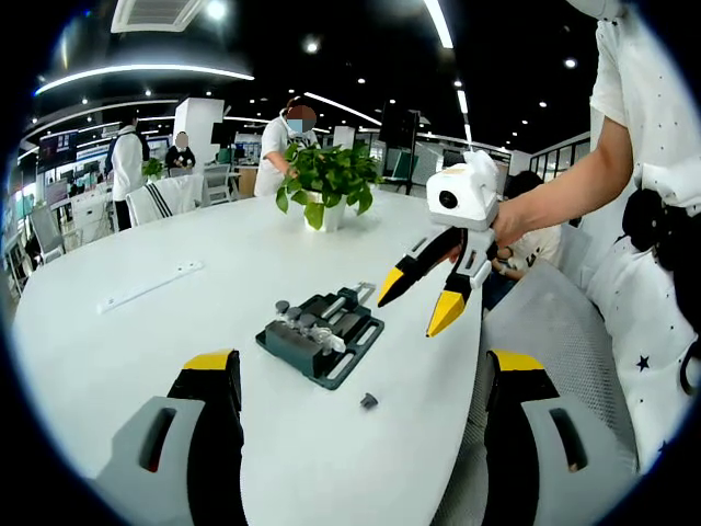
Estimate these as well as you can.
camera range to the stopper located at x=369, y=402 (m):
0.22
sensor-to-potted plant located at x=326, y=186 distance (m):
0.68
range to point x=506, y=342 (m):
0.30
camera range to point x=381, y=253 (m):
0.65
sensor-to-point x=360, y=130 distance (m):
5.02
farther item, point x=268, y=146 vs point x=518, y=226:
point x=268, y=146
farther from viewpoint point x=412, y=132 vs point x=336, y=184:
point x=412, y=132
